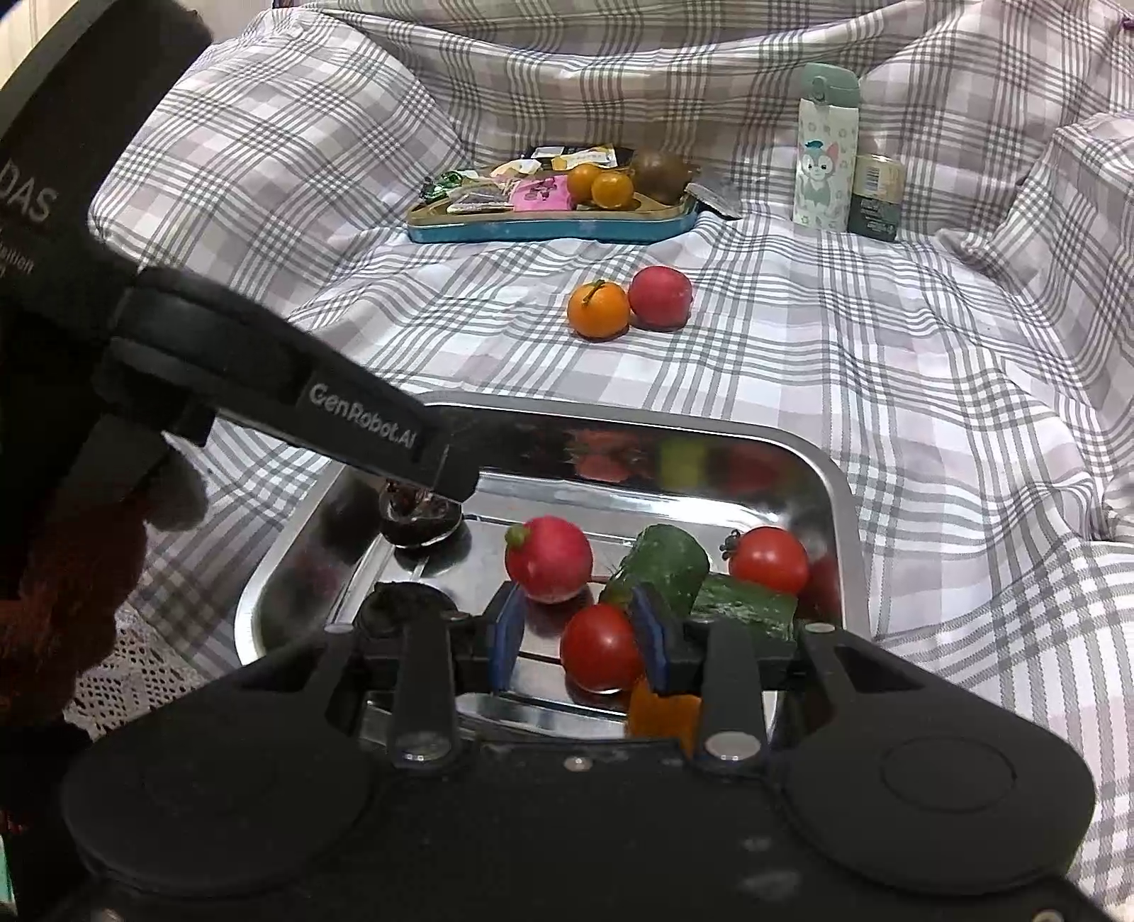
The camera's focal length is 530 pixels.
If this photo were printed on clear film and viewed from the back, would the cartoon bottle near (826, 164) be on the right or left of the dark purple fruit near (419, 522)? -> left
Put a dot at the midpoint of the red radish-like fruit near (550, 561) and the cartoon bottle near (826, 164): is the cartoon bottle near (826, 164) to the dot's left or right? -> right
For the red radish-like fruit near (550, 561) and the cartoon bottle near (826, 164) to be equally far from the camera by moving only the cartoon bottle near (826, 164), should the cartoon bottle near (826, 164) go away from the camera or toward the camera? -> toward the camera
If the two objects were actually the same size, which would look smaller in the image, the dark purple fruit near (419, 522) or the cartoon bottle near (826, 164)? -> the cartoon bottle
